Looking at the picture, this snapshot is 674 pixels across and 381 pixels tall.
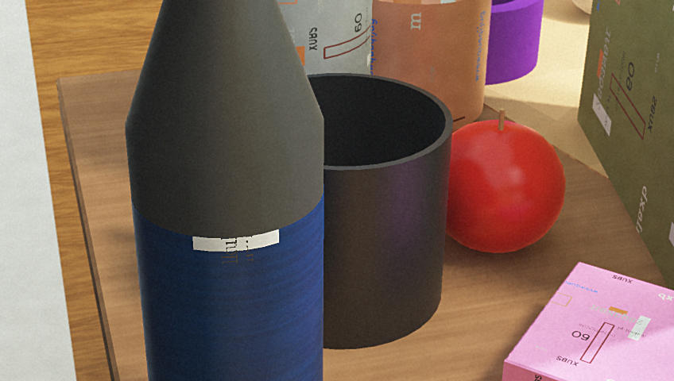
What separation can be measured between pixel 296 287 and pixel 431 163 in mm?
116

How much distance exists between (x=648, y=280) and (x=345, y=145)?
0.152m

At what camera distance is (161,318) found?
345 millimetres

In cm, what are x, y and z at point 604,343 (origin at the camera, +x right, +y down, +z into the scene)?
(10.2, 5.8, 42.4)

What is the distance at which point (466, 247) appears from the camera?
0.533m

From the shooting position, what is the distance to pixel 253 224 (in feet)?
1.054

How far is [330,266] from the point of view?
44.2 cm

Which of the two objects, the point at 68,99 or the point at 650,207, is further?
the point at 68,99

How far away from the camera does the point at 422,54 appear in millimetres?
598

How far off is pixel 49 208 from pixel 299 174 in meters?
2.001

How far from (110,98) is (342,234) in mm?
288

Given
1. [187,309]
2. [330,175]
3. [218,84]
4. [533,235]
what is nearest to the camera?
[218,84]

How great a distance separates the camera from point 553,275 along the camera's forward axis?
1.680 feet

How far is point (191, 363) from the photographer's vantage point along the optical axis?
34.7 cm

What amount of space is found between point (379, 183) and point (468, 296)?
97mm

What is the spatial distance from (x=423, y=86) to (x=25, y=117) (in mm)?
2143

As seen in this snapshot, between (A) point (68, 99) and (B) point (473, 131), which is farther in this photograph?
(A) point (68, 99)

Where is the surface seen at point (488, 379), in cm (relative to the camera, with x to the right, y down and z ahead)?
(6.1, 7.6, 44.7)

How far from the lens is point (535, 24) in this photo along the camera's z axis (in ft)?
2.285

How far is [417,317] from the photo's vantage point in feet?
1.547

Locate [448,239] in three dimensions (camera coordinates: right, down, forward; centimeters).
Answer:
(5.4, 2.4, 53.9)

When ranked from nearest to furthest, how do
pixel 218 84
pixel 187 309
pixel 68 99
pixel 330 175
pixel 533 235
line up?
pixel 218 84 < pixel 187 309 < pixel 330 175 < pixel 533 235 < pixel 68 99

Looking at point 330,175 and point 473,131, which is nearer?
point 330,175
